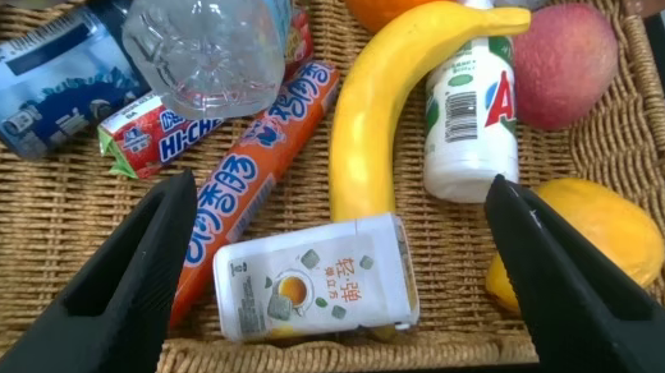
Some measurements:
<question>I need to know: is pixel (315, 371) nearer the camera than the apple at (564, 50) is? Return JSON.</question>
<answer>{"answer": true}</answer>
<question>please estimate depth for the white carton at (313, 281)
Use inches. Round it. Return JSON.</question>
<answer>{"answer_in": 6}</answer>
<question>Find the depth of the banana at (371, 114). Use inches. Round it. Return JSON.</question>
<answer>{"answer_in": 9}</answer>
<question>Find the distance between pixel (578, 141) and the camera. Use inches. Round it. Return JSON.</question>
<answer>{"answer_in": 12}</answer>
